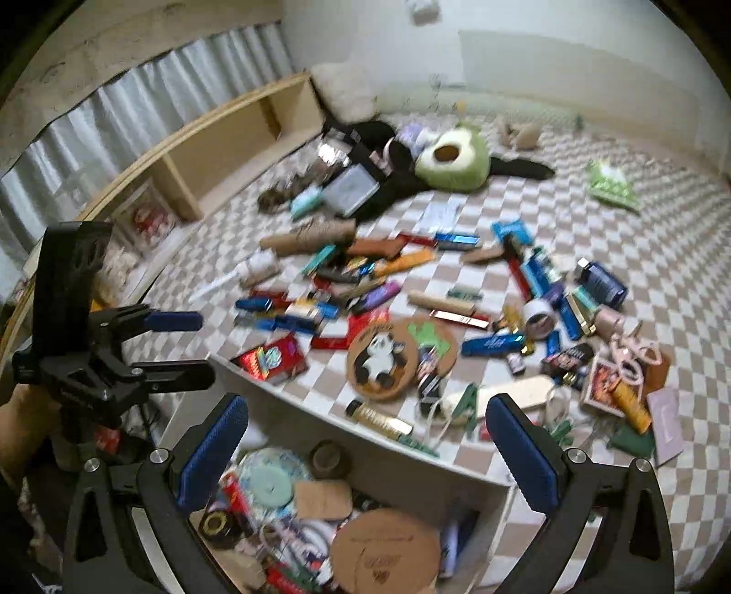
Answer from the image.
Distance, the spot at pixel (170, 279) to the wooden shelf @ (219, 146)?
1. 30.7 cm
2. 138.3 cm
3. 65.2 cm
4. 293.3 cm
3
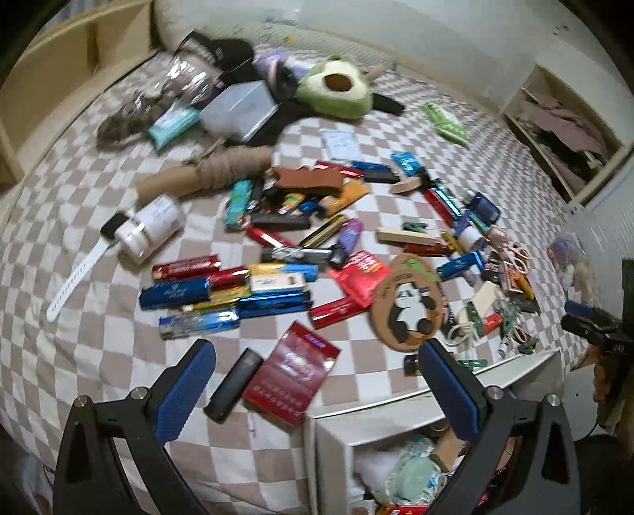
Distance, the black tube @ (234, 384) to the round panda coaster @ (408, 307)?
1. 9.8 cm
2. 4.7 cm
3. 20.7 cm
3
